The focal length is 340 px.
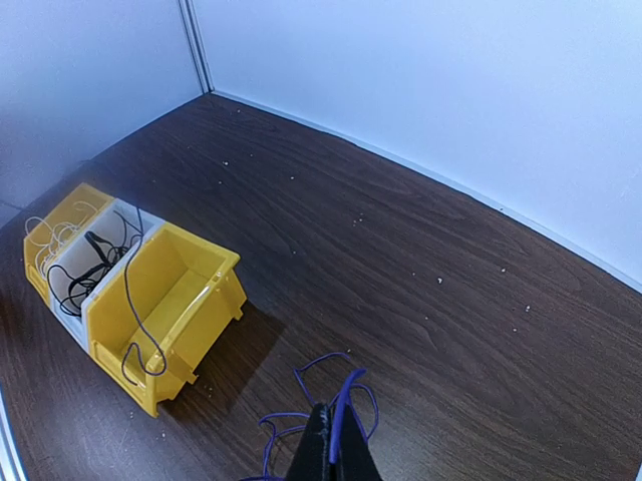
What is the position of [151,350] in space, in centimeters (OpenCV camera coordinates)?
(-19.9, 12.8, 34.1)

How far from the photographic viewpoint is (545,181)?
0.397 m

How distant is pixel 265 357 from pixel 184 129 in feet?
1.894

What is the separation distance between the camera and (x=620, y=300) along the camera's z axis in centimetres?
32.7

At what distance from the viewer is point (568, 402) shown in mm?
261

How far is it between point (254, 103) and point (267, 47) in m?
0.153

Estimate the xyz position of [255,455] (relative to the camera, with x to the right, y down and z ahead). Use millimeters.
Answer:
(-65, 200, 265)

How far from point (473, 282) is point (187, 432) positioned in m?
0.355

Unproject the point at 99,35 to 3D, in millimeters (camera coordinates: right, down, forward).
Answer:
(-533, -478, 579)

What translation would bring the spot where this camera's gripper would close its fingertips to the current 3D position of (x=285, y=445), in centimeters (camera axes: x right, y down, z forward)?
(-3.9, 13.6, 18.0)

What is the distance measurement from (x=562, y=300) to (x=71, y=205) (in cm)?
70.8

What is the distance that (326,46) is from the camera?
0.528 meters

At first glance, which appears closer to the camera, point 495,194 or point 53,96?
point 495,194

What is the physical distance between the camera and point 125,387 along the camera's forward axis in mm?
281

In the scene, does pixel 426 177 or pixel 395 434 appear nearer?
pixel 395 434

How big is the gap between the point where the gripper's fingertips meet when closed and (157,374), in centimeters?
23.2

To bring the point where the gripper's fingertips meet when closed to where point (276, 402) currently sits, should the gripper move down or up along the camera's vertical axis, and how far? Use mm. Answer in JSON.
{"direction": "down", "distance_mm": 104}

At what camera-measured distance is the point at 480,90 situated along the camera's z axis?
1.292 ft

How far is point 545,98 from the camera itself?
0.334 m

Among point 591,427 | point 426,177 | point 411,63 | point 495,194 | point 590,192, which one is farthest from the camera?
point 426,177

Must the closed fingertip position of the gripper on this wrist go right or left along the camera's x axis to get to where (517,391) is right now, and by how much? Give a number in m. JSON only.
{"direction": "right", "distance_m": 0.190}

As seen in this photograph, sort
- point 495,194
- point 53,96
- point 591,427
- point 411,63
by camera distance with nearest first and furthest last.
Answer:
point 591,427, point 411,63, point 495,194, point 53,96

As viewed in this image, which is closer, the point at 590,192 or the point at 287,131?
the point at 590,192

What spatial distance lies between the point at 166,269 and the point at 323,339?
0.674ft

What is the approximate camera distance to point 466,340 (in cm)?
32.7

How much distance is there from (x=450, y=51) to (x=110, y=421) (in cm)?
61.3

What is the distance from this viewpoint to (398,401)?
293 mm
